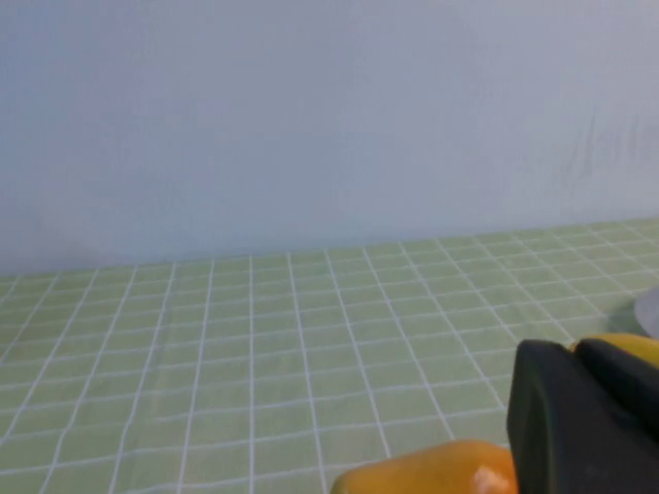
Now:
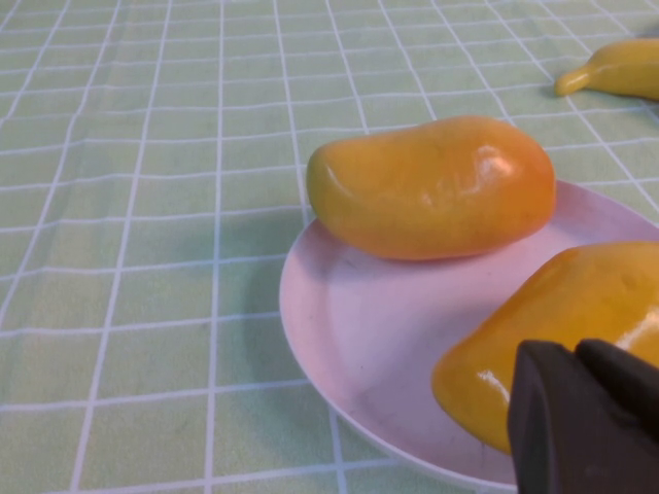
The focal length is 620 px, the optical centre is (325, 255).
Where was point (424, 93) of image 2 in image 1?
[427, 384]
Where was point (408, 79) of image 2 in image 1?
[412, 370]
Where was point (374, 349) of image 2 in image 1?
out of view
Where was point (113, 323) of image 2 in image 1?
out of view
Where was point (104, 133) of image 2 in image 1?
[152, 440]
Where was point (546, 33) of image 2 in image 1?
[528, 318]
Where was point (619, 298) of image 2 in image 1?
out of view
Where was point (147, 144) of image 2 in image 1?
[189, 451]
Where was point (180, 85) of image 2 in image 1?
[217, 386]
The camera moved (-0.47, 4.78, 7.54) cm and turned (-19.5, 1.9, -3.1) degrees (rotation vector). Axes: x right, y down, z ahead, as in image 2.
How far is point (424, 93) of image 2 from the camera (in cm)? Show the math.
In image 1: (427, 384)
Lens distortion: small
With the camera's turn undone = (427, 384) rotated by (19.5, -1.9, 3.1) degrees = (403, 175)
Parallax in y = 175 - 93 = 82 px
Pixels from centre = 175 - 255 = -80 px
Depth = (focal length · move down - pixels from centre · move ahead) / parallax = (620 · 4.78 - (-80) · 7.54) / 82 = (2963.6 - (-603.2)) / 82 = 3566.8 / 82 = 43.5 cm
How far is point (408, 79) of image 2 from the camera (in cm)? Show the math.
In image 1: (412, 370)
Lens distortion: small
With the camera's turn undone = (412, 370) rotated by (19.5, -1.9, 3.1) degrees = (390, 161)
Parallax in y = 161 - 79 = 82 px
Pixels from centre = 161 - 255 = -94 px
Depth = (focal length · move down - pixels from centre · move ahead) / parallax = (620 · 4.78 - (-94) · 7.54) / 82 = (2963.6 - (-708.76)) / 82 = 3672.36 / 82 = 44.8 cm
